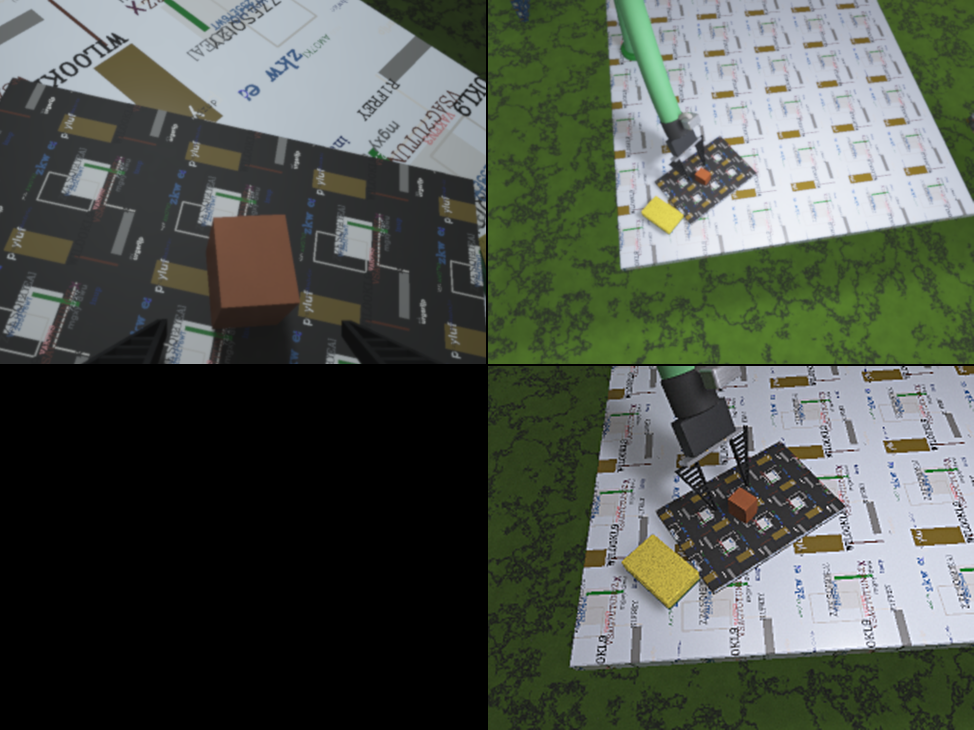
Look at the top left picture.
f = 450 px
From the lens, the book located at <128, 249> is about 195mm away.
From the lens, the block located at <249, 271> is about 160mm away.
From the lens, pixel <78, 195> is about 204mm away.
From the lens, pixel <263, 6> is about 304mm away.
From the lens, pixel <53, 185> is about 205mm away.
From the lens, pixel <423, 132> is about 270mm away.
